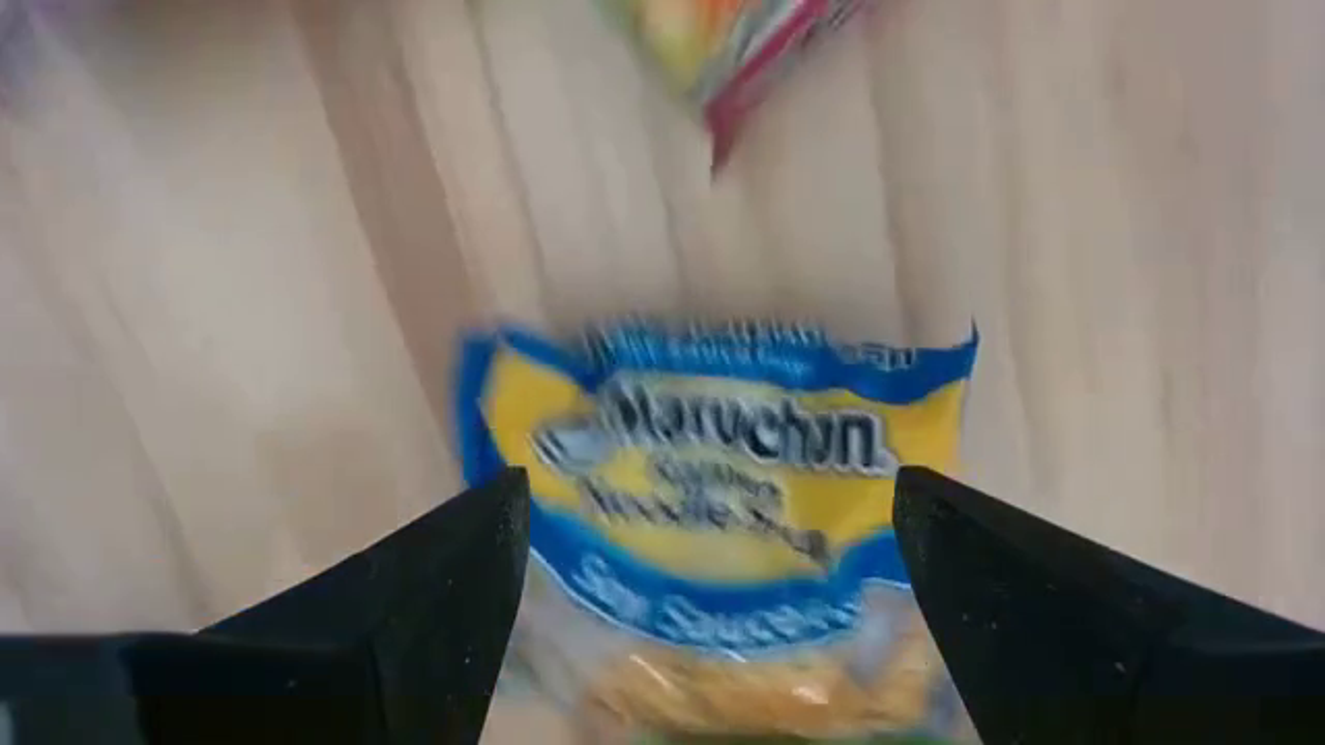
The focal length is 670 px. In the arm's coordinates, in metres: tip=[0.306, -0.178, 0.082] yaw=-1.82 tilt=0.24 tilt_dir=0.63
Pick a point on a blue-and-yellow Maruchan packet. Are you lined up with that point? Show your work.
Blue-and-yellow Maruchan packet: at (711, 437)
Spot straight below the gripper: (745, 395)
Gap right in the image ≈ -0.008 m
Gap up in the image ≈ -0.011 m
Image right, in the arm's axes = (cos(yaw), sin(yaw)) = (cos(-1.82), sin(-1.82)) = (-0.247, -0.969)
Image up, in the arm's axes = (-sin(yaw), cos(yaw)) = (0.969, -0.247)
Move = gap right · image right + gap up · image up = -0.008 · (-0.247, -0.969) + (-0.011) · (0.969, -0.247) = (-0.009, 0.010) m
New position = tip + move = (0.306, -0.178) + (-0.009, 0.010) = (0.297, -0.168) m
Distance to move = √((-0.009)² + 0.010²) = 0.013 m
Lined up (within 0.02 m)? 0.013 < 0.02, so yes
